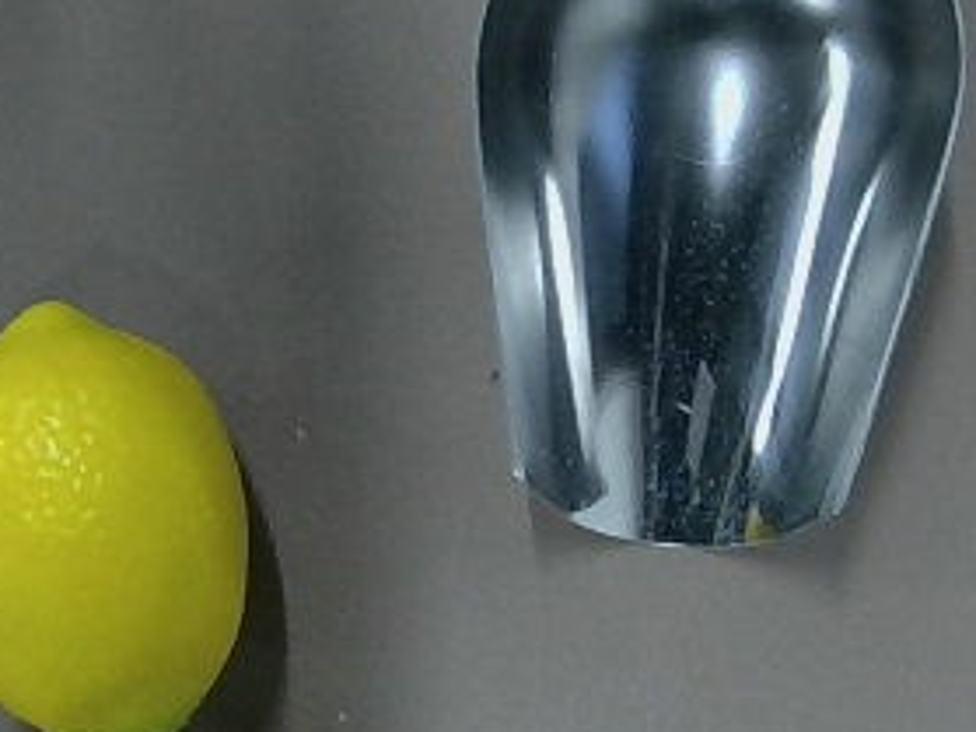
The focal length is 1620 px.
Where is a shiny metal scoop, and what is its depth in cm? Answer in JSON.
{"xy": [718, 33], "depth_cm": 32.6}
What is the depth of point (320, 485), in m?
0.370
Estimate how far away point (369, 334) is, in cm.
36.9
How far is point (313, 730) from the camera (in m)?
0.369
